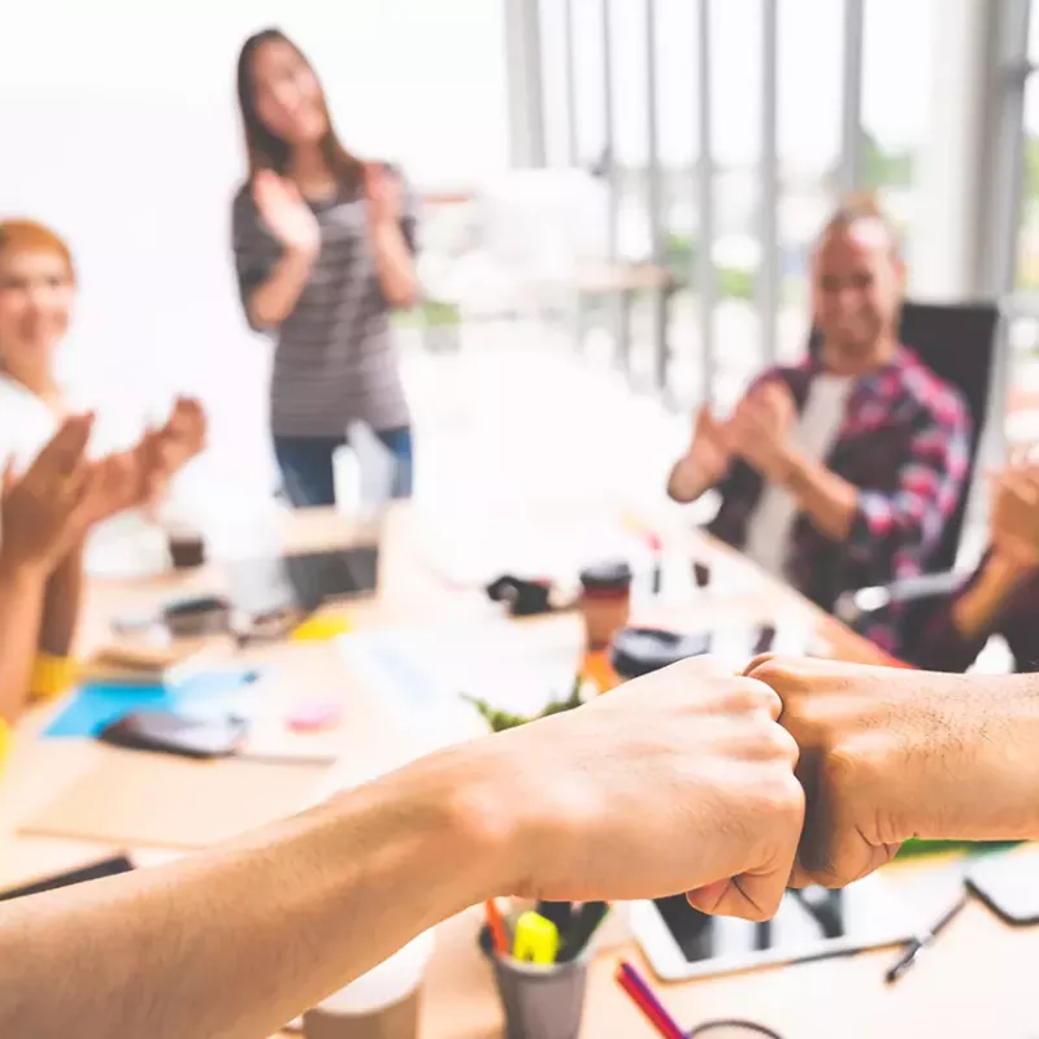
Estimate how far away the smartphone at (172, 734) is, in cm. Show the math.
Edges: (101, 731), (244, 740)
Actual span across the view ~ 17.1 cm
Span in the image = sqrt((244 - 101)**2 + (740 - 731)**2) = 143 px
Focal length ~ 1120 px
Depth = focal length * actual span / span in the image = 1120 * 17.1 / 143 = 133.9 cm
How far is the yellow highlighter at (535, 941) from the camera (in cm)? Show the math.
Edges: (535, 910), (535, 965)
Actual span across the view ~ 4.1 cm
Span in the image = 965 - 910 = 55 px
Depth = focal length * actual span / span in the image = 1120 * 4.1 / 55 = 83.5 cm
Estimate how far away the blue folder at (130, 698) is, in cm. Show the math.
Edges: (44, 734), (258, 675)
Actual span across the view ~ 29.2 cm
Span in the image = sqrt((258 - 44)**2 + (734 - 675)**2) = 222 px
Depth = focal length * actual span / span in the image = 1120 * 29.2 / 222 = 147.3 cm
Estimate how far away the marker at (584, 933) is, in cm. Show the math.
Edges: (598, 901), (559, 962)
Actual span across the view ~ 5.5 cm
Span in the image = sqrt((598 - 559)**2 + (962 - 901)**2) = 72 px
Depth = focal length * actual span / span in the image = 1120 * 5.5 / 72 = 85.6 cm
